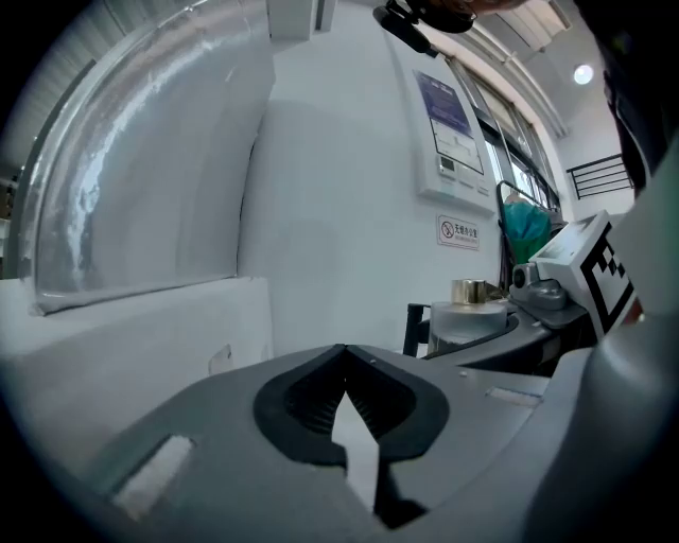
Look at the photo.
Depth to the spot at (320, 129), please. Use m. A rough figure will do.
0.42 m

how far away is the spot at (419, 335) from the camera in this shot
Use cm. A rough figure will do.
18 cm

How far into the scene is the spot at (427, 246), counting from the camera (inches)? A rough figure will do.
20 in

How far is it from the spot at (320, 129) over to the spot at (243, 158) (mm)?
284 mm

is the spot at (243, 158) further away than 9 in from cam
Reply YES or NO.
YES

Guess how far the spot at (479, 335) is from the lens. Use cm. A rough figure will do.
9 cm

